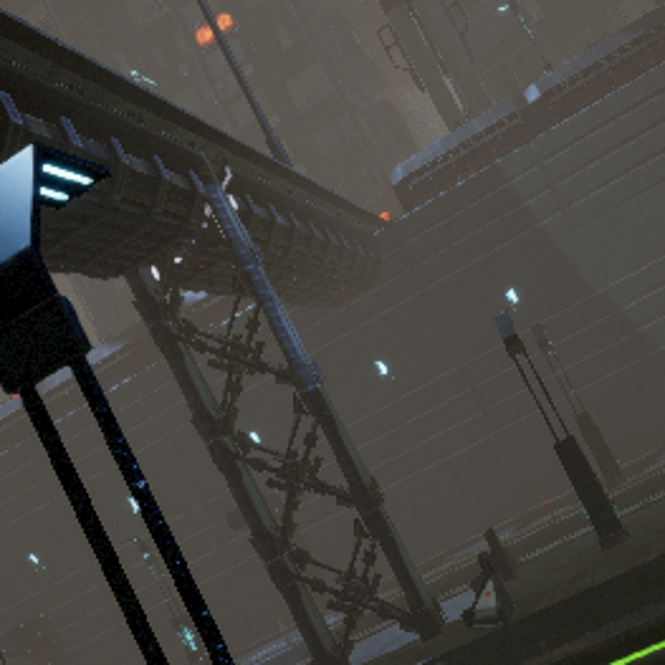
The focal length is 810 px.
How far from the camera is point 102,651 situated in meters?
34.9

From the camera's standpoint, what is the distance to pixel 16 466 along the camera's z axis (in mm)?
36608

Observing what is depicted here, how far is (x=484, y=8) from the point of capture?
3974cm

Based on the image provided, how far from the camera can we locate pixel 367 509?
17.3 metres

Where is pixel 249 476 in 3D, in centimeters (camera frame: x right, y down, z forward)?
(-181, 341, 1896)

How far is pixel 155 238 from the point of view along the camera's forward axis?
699 inches

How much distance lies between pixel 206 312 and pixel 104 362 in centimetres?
510

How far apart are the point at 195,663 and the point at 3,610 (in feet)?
42.2

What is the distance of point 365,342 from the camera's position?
3118 centimetres

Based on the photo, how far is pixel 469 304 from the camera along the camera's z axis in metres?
30.0

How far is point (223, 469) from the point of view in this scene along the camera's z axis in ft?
60.5

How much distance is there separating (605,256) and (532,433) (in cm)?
694

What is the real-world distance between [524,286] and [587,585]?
16.3 meters

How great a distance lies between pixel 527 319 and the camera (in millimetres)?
29239

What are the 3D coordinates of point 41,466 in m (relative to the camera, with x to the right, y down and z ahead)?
(-12.06, 5.88, 36.13)

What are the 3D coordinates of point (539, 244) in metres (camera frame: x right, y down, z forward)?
(7.68, -3.14, 28.95)

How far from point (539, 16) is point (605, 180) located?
52.3 feet
